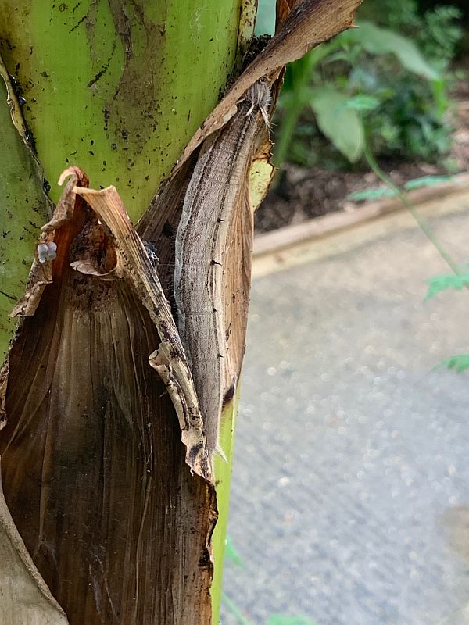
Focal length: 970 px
### Is the peeling leaf sheath at x=143, y=289 small enough across to fit a 4 in opening? (yes/no)
yes

### Check which of the peeling leaf sheath at x=143, y=289 and the green plant stalk at x=409, y=206 is farther from the camera.
the green plant stalk

### What's the 3D distance the green plant stalk at x=409, y=206 to the peeling leaf sheath at x=143, y=289? In inches, please.
about 14.1 in

